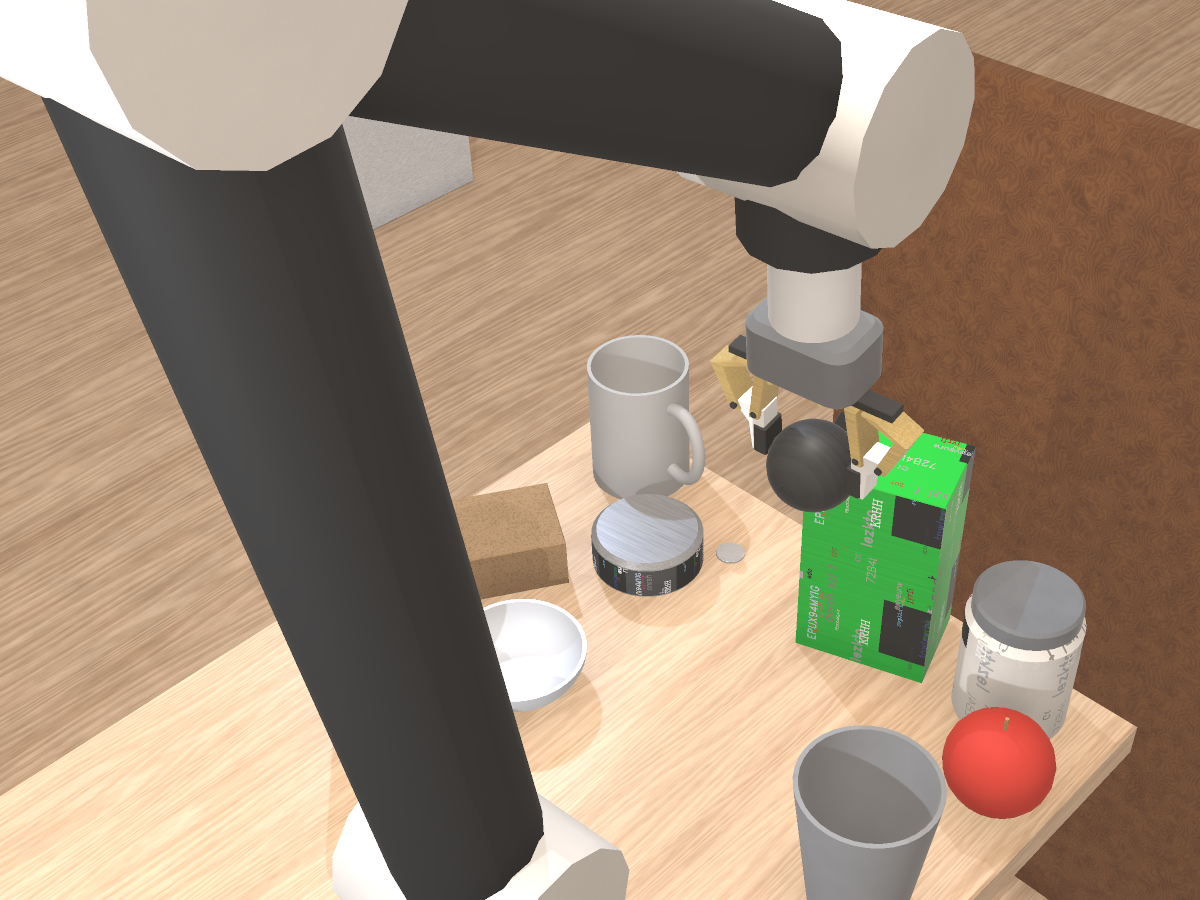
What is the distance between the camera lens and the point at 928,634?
40.28 inches

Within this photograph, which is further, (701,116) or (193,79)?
(701,116)

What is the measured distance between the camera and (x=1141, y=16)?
3.571 meters

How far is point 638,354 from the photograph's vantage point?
1215 millimetres

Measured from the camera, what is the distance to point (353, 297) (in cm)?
48.7

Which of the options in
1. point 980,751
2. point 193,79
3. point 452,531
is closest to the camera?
point 193,79

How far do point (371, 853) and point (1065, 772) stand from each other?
18.78 inches

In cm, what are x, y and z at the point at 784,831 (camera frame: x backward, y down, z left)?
(-96.5, 24.4, -11.8)

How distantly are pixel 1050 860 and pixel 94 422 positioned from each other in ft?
5.465

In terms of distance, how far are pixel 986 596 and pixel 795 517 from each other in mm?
1311

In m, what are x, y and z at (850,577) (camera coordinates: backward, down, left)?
(-1.024, 0.087, -0.170)

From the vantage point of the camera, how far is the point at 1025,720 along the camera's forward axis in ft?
3.114

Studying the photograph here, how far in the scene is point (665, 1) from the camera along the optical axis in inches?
22.23

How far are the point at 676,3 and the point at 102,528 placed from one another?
194.6 cm

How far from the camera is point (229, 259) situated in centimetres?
45.2

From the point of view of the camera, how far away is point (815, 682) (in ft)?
3.479
